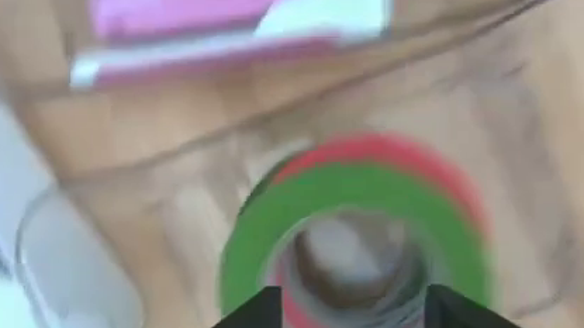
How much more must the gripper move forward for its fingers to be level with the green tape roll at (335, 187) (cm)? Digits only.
8.7
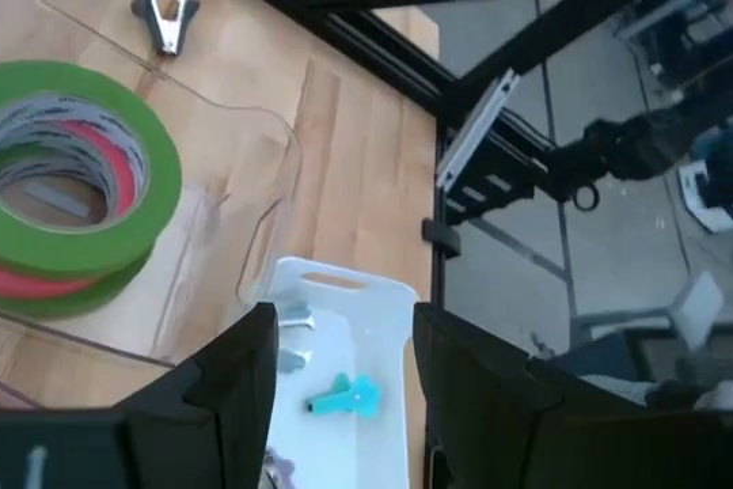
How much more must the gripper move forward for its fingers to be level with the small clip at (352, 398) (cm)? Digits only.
18.1
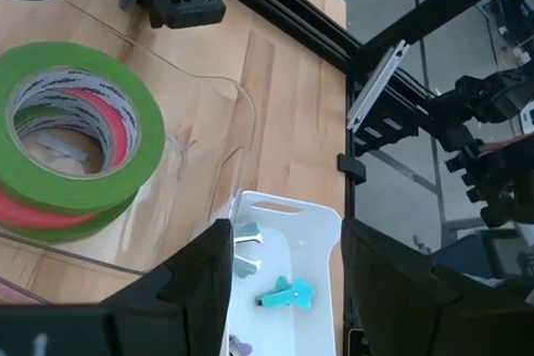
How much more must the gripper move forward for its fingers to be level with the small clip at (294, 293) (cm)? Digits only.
19.6
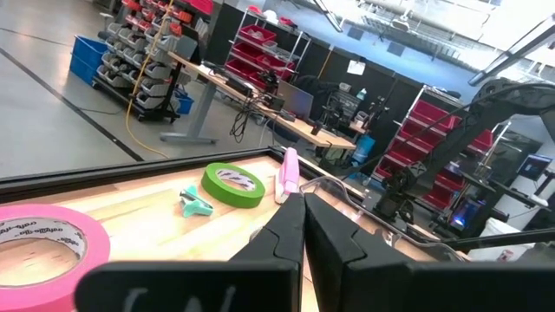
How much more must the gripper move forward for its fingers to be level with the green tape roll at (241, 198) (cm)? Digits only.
34.2
